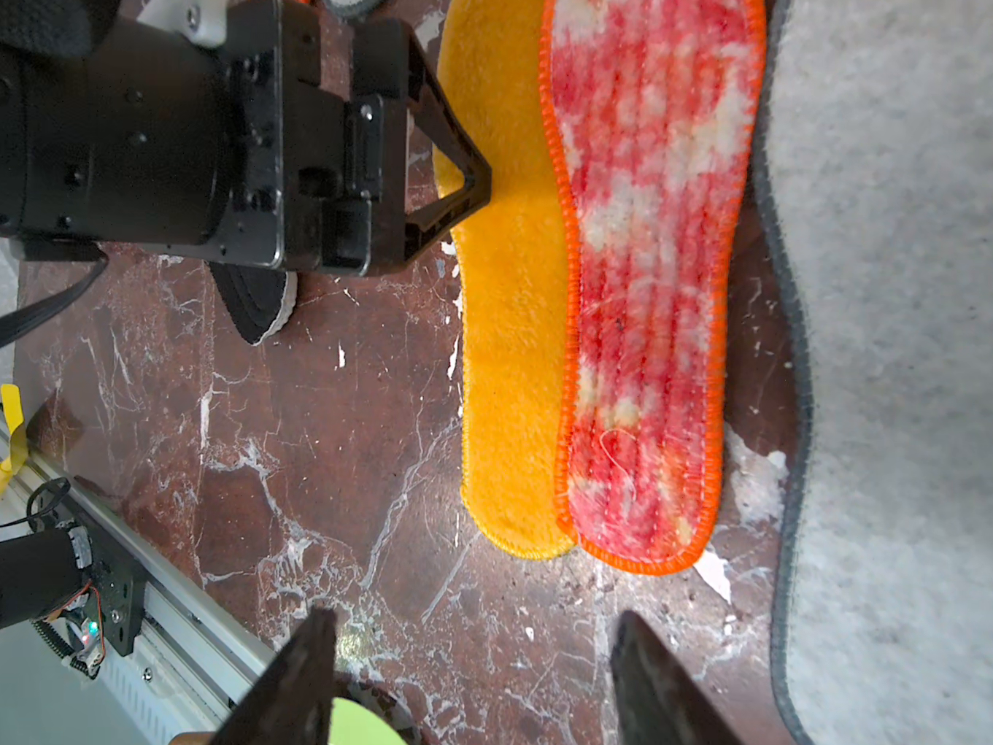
the yellow insole near (x=511, y=242) distance along gripper axis: 13.9 cm.
the grey insole near (x=963, y=112) axial distance ahead of gripper: 8.2 cm.
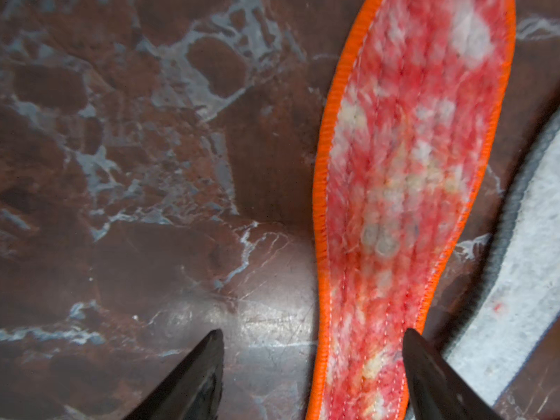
the insole near (x=415, y=98) distance along gripper axis: 3.6 cm.
